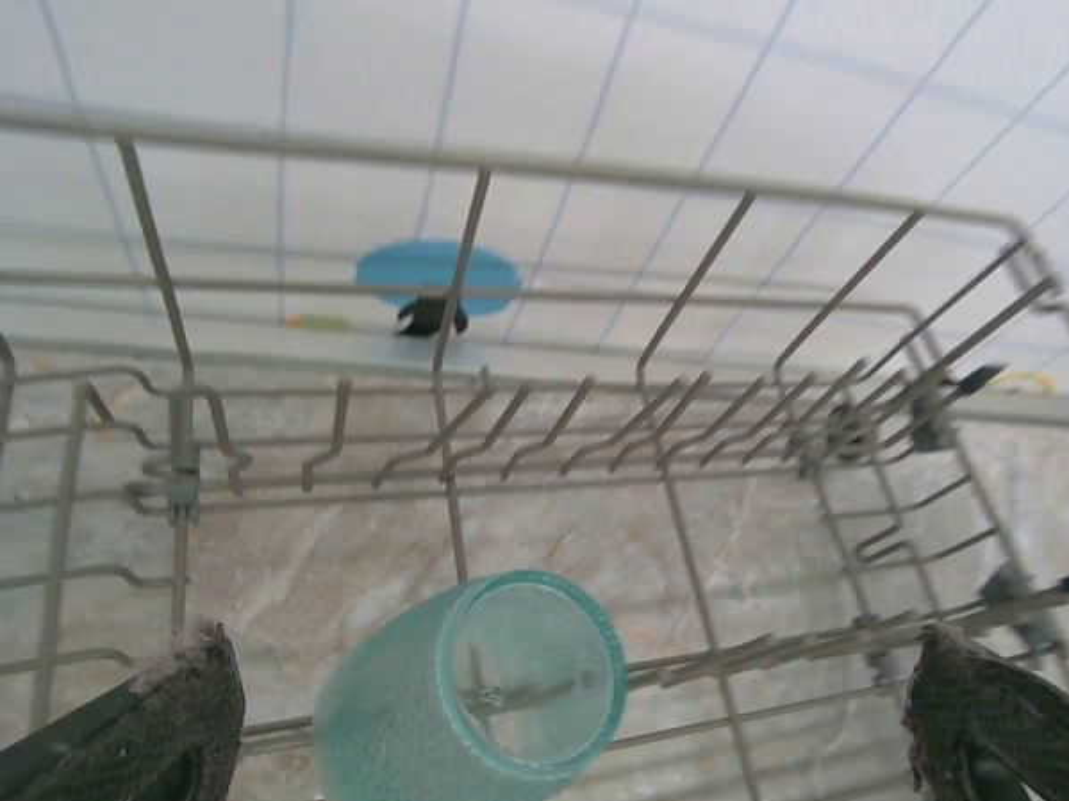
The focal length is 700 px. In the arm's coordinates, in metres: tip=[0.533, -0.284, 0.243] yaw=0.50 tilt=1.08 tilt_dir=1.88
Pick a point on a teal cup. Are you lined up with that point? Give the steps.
Teal cup: at (441, 744)
Where the gripper would land if lowered vertically: (461, 758)
Offset right in the picture ≈ -0.005 m
Offset up in the picture ≈ 0.004 m
Picture right, in the arm's axes = (cos(yaw), sin(yaw)) = (cos(0.50), sin(0.50)) = (0.878, 0.479)
Picture up, in the arm's axes = (-sin(yaw), cos(yaw)) = (-0.479, 0.878)
Move = offset right * picture right + offset up * picture up = -0.005 * (0.878, 0.479) + 0.004 * (-0.479, 0.878) = (-0.006, 0.001) m
Goal = tip + move = (0.533, -0.284) + (-0.006, 0.001) = (0.527, -0.283) m
Distance to move = sqrt((-0.006)^2 + 0.001^2) = 0.006 m
Lined up (within 0.02 m)? 0.006 < 0.02, so yes
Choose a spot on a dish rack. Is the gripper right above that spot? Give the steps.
Dish rack: at (505, 436)
Where the gripper would land if lowered vertically: (461, 758)
Offset right in the picture ≈ 0.037 m
Offset up in the picture ≈ 0.182 m
Picture right, in the arm's axes = (cos(yaw), sin(yaw)) = (cos(0.50), sin(0.50)) = (0.878, 0.479)
Picture up, in the arm's axes = (-sin(yaw), cos(yaw)) = (-0.479, 0.878)
Move = offset right * picture right + offset up * picture up = 0.037 * (0.878, 0.479) + 0.182 * (-0.479, 0.878) = (-0.055, 0.178) m
Goal = tip + move = (0.533, -0.284) + (-0.055, 0.178) = (0.478, -0.106) m
Distance to move = sqrt((-0.055)^2 + 0.178^2) = 0.186 m
Lined up (within 0.02 m)? 0.186 >= 0.02, so no
